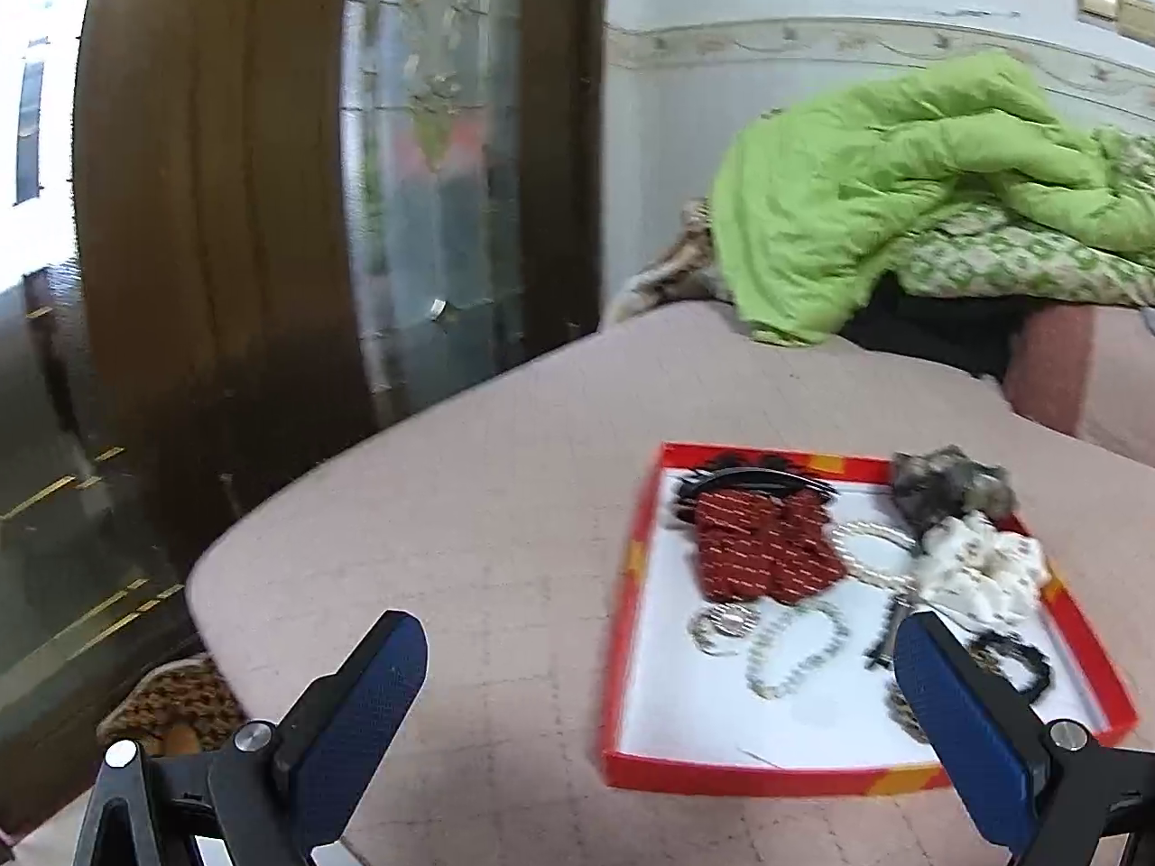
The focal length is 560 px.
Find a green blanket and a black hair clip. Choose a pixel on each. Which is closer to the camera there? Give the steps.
Green blanket: pixel (944, 175), depth ≈ 64.0 cm
Black hair clip: pixel (779, 476), depth ≈ 35.7 cm
Depths: 35.7 < 64.0
Closer to the camera: black hair clip
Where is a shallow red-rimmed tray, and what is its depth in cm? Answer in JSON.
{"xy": [1109, 713], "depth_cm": 20.3}
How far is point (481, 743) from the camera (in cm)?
22.0
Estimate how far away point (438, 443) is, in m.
0.47
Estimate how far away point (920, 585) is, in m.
0.30
